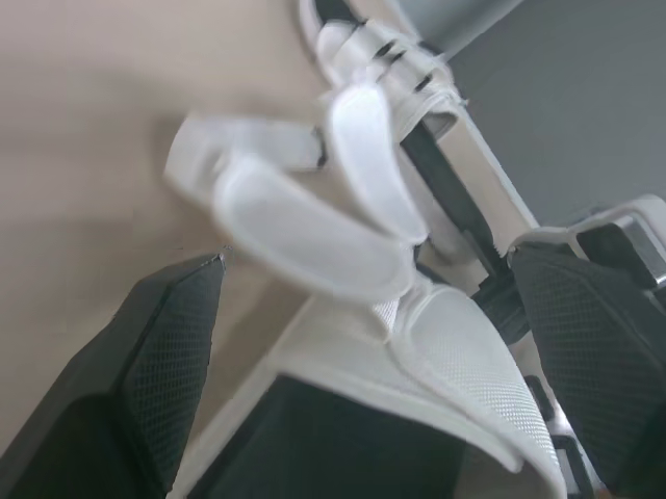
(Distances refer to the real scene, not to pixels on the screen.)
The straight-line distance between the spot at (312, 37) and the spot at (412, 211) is 7.9 inches.
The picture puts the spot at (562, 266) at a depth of 3.2 inches.
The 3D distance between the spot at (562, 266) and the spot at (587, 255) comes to 7.3 inches.
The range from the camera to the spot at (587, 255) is 9.3 inches.
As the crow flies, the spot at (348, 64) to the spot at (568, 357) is 11.1 inches.
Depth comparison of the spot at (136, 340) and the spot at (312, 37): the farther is the spot at (312, 37).
